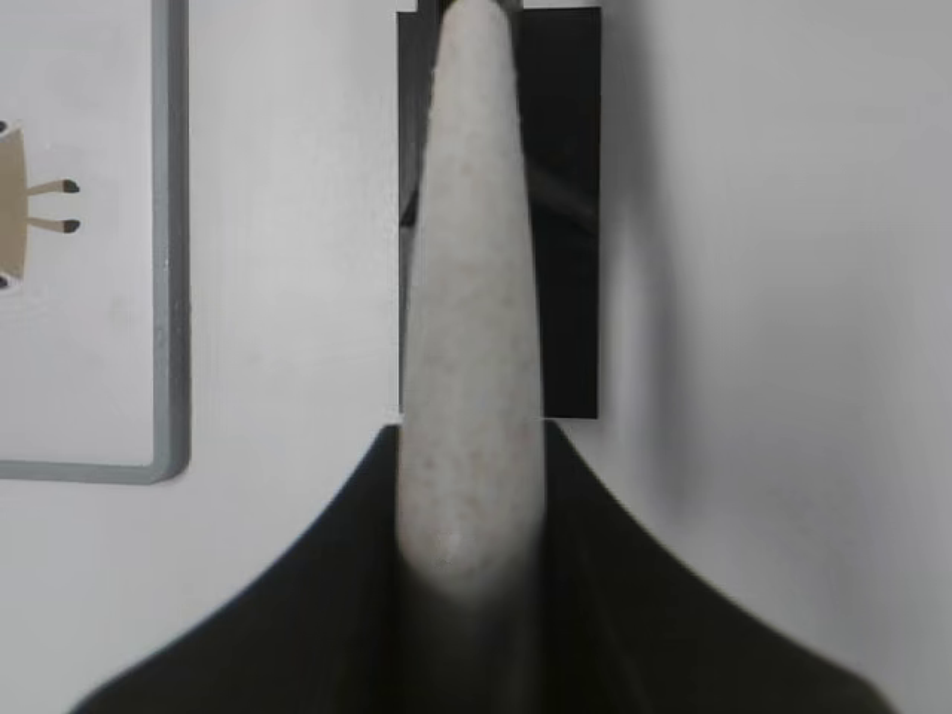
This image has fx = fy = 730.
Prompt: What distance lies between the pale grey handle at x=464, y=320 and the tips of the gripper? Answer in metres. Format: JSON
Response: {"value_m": 0.040}

